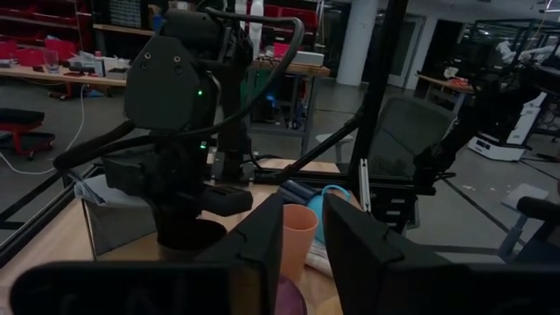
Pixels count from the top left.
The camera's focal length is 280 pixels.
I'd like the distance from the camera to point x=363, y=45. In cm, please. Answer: 564.1
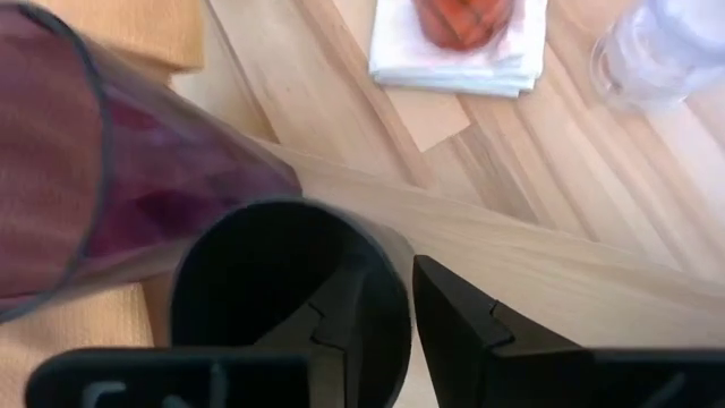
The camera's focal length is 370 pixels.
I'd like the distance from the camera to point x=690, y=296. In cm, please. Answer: 19.7
